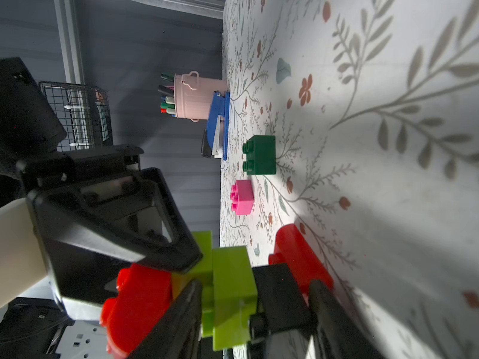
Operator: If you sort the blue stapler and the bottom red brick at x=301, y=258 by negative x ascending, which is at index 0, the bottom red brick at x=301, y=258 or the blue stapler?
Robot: the bottom red brick
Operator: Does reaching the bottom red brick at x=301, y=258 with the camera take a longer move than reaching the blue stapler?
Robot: no
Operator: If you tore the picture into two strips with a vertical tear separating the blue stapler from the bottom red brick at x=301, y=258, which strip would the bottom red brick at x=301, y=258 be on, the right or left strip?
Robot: right
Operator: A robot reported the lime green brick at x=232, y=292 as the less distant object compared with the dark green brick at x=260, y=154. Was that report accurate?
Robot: yes
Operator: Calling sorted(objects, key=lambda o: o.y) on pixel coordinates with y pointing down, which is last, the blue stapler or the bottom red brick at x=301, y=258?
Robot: the bottom red brick
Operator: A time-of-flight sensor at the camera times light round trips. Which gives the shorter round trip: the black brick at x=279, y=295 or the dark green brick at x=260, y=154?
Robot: the black brick
